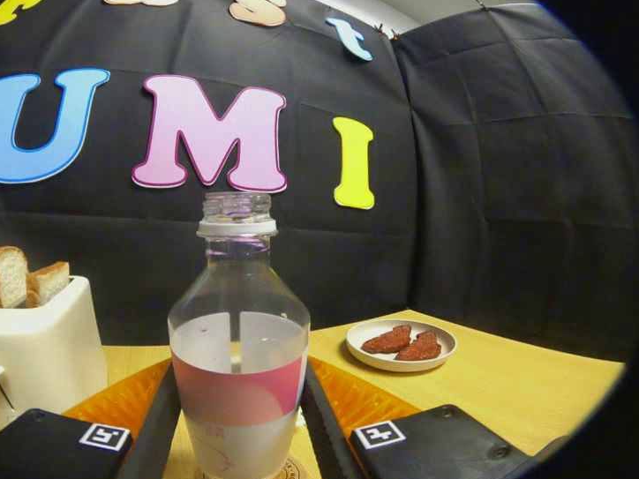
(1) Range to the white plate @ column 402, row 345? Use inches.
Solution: 18.7 in
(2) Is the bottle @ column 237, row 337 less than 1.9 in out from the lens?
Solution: no
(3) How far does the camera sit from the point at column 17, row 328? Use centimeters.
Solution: 10.2 cm
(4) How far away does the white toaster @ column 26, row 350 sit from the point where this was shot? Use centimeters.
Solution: 10.2 cm
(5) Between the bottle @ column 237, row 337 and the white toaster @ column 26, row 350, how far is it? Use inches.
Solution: 6.5 in
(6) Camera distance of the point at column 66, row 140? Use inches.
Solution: 13.8 in
